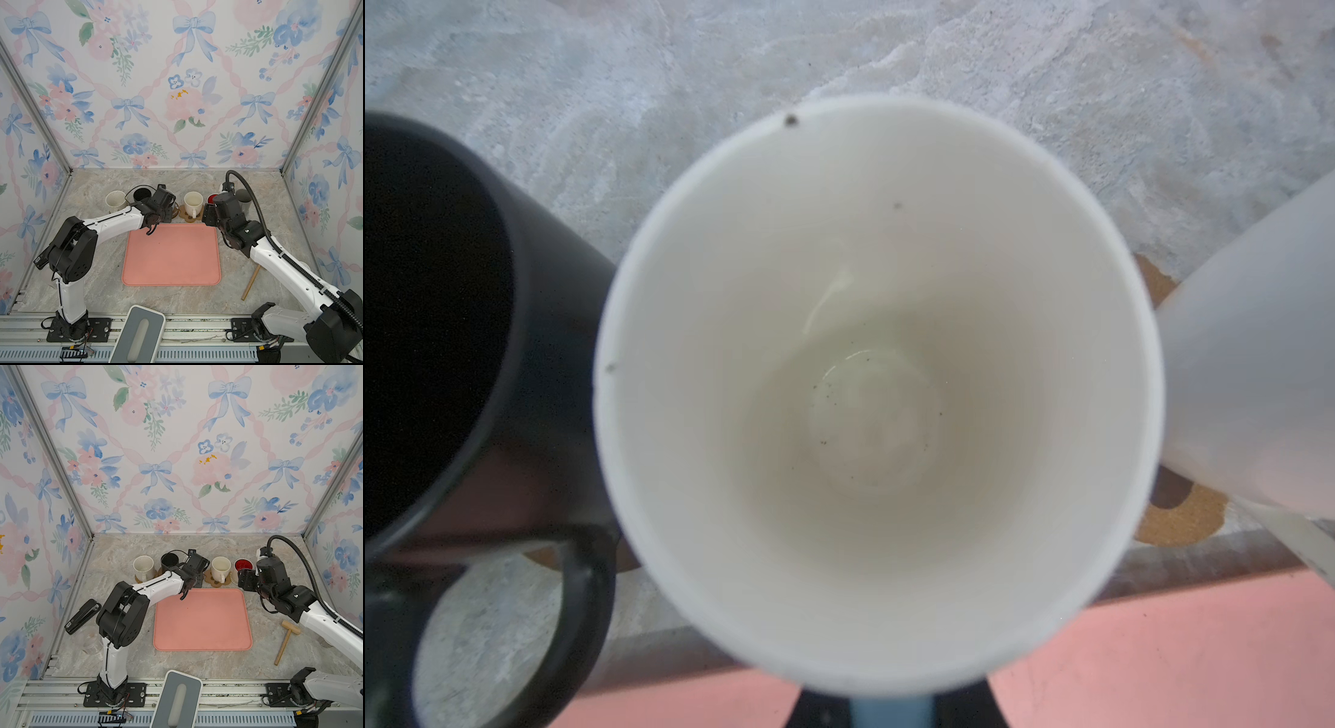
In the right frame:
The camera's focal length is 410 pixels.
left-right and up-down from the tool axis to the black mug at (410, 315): left: 13 centimeters / up: 5 centimeters
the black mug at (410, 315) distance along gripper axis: 4 centimeters
